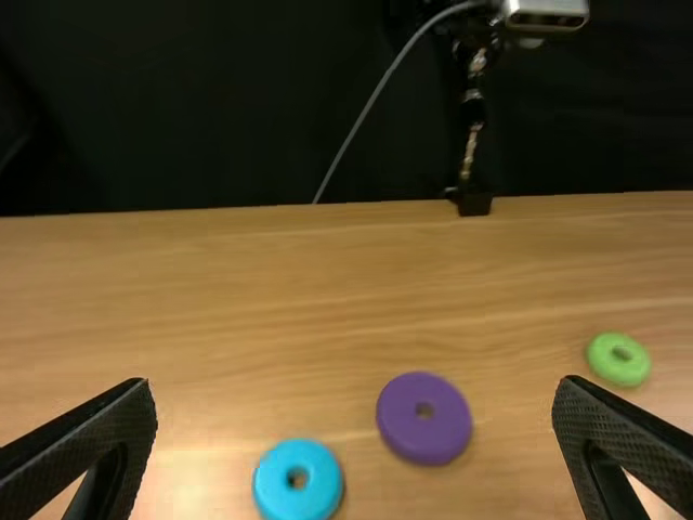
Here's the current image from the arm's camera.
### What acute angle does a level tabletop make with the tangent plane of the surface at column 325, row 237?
0 degrees

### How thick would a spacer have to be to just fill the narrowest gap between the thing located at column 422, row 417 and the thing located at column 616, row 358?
14 centimeters

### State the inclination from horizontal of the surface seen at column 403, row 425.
1 degree

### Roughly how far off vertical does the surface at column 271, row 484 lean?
89 degrees

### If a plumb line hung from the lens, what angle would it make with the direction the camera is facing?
51 degrees

